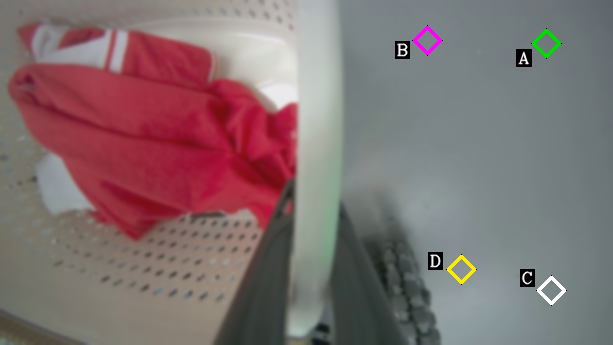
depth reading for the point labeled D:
42.7 cm.
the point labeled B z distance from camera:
31.4 cm.
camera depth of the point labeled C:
39.9 cm.
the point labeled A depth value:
30.2 cm.
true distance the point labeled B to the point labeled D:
39.5 cm.
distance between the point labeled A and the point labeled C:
41.8 cm.
